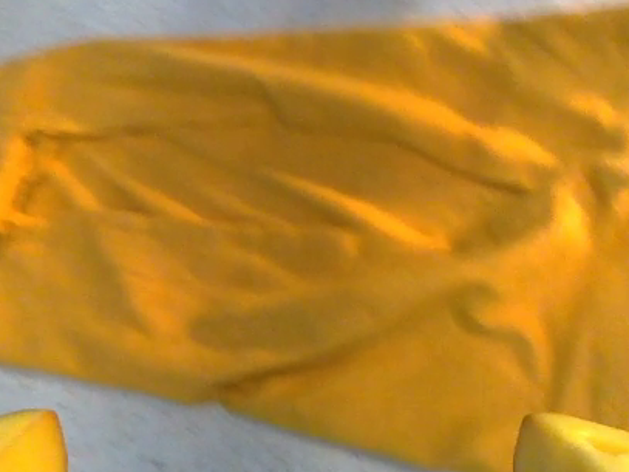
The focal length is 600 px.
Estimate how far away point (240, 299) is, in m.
0.325
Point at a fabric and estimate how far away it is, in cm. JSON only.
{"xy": [382, 240], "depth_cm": 29.2}
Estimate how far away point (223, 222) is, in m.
0.345
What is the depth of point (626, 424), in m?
0.227
